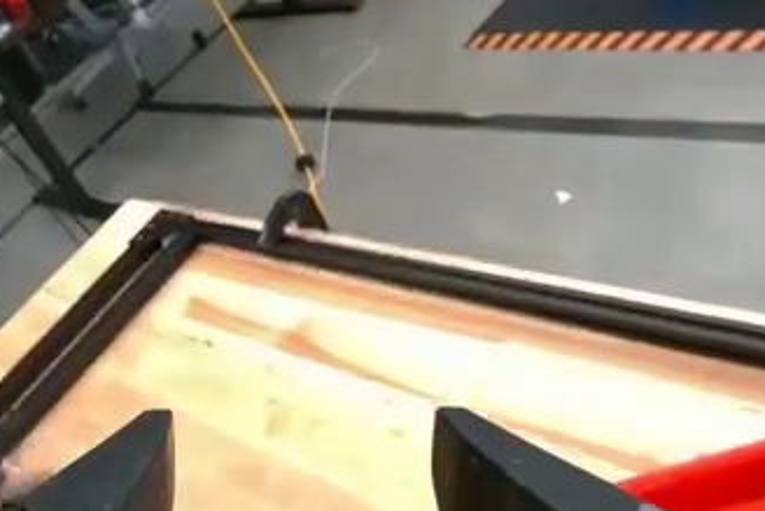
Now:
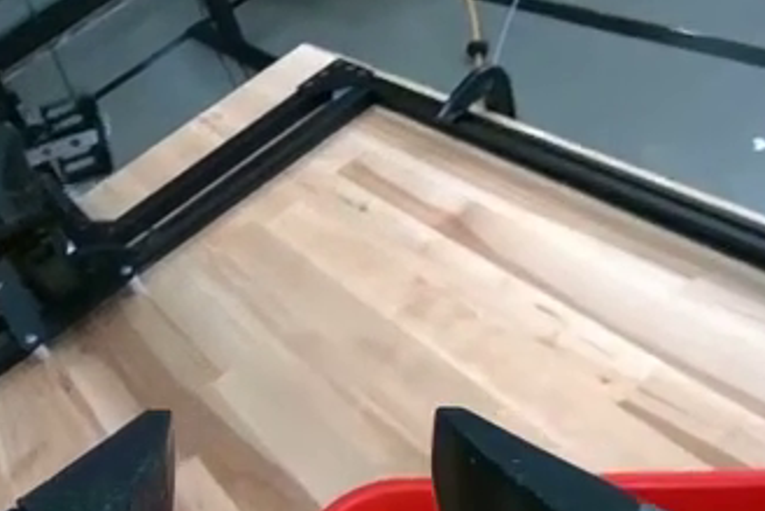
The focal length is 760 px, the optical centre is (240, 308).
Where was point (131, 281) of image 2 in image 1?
[1, 466]
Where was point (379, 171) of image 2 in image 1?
[216, 304]
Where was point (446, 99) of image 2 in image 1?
[261, 227]
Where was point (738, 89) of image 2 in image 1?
[531, 154]
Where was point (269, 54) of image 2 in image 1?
[114, 205]
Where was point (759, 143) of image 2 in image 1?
[561, 196]
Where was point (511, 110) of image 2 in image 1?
[324, 225]
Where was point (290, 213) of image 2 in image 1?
[143, 361]
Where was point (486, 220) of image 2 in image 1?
[322, 330]
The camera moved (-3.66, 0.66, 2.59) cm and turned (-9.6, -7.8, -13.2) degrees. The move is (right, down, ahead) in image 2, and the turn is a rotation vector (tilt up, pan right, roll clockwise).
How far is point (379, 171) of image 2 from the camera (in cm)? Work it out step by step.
Match in image 1: (216, 304)
Lens distortion: small
Corrected for the turn = (216, 304) rotated by (9.6, 7.8, 13.2) degrees = (336, 182)
Disparity in x = 336 - 379 = -43 px
Pixels from centre = 336 - 240 = 96 px
Depth = (focal length * move right - pixels from centre * move ahead) / disparity = (760 * (-3.66) - 96 * 2.59) / (-43) = (-2781.6 - 248.64) / (-43) = -3030.24 / (-43) = 70.5 cm
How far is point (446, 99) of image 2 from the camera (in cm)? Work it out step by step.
Match in image 1: (261, 227)
Lens distortion: small
Corrected for the turn = (261, 227) rotated by (9.6, 7.8, 13.2) degrees = (401, 113)
Disparity in x = 401 - 446 = -45 px
Pixels from centre = 401 - 240 = 161 px
Depth = (focal length * move right - pixels from centre * move ahead) / disparity = (760 * (-3.66) - 161 * 2.59) / (-45) = (-2781.6 - 416.99) / (-45) = -3198.59 / (-45) = 71.1 cm
